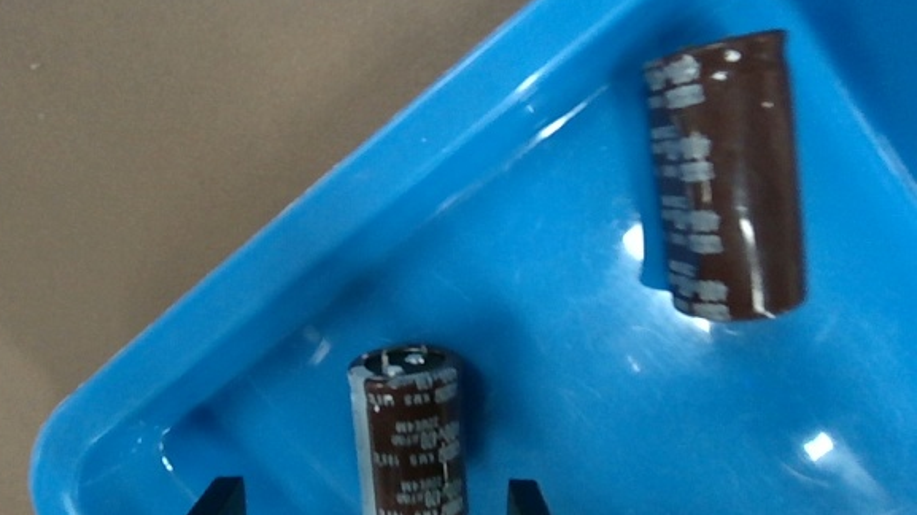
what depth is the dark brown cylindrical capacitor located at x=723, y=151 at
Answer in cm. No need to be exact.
It's about 13 cm away.
